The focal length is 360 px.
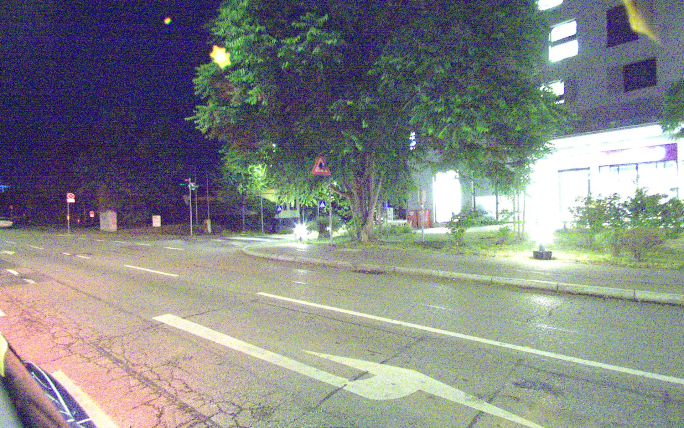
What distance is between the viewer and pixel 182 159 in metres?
31.9

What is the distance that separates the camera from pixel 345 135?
948 centimetres

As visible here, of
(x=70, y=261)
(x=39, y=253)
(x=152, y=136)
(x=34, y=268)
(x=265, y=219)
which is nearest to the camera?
(x=34, y=268)

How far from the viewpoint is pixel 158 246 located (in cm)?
1673

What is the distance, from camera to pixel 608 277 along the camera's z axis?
21.4ft

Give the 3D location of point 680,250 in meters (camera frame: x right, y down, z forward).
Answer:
(8.63, 0.91, 8.93)

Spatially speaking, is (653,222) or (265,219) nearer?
(653,222)

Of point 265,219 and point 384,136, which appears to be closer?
point 384,136

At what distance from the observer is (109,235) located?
25.4m

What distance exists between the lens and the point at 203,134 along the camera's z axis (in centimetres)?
1080

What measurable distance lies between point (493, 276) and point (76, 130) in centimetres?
4519

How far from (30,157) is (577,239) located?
57443 mm

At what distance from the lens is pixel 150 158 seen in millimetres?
30051

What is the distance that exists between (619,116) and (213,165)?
92.3ft

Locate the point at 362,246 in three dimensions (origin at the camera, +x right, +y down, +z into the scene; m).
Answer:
(0.88, 1.11, 12.07)

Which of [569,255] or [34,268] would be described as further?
[34,268]

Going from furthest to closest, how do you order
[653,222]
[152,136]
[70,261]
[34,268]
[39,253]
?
[152,136] > [39,253] > [70,261] > [34,268] > [653,222]

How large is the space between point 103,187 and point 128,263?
2121 cm

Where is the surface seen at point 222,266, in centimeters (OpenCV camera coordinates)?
(-317, 146, 986)

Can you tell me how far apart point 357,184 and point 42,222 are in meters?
49.7

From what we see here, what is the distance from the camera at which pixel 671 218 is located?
8960 millimetres

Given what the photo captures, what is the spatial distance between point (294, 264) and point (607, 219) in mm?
8828

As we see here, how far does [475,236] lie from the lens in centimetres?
1505
